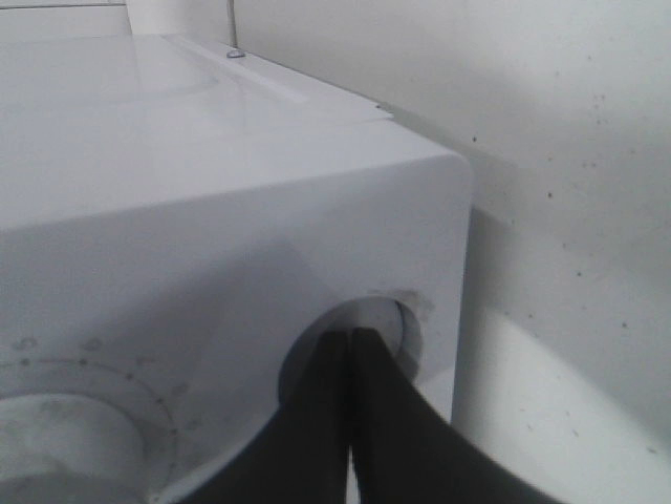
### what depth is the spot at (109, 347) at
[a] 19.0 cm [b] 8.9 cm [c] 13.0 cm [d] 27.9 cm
b

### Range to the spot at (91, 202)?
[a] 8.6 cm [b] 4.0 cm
a

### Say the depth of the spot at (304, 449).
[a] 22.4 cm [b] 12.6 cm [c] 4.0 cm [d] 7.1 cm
d

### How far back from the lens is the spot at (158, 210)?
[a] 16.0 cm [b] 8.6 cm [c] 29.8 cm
b

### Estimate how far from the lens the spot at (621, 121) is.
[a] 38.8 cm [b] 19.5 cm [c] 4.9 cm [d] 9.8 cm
d

